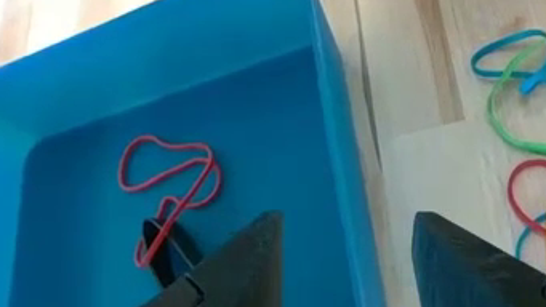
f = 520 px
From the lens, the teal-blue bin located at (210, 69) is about 31.2 centimeters away.
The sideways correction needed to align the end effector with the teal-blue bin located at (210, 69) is 6.6 centimeters to the left.
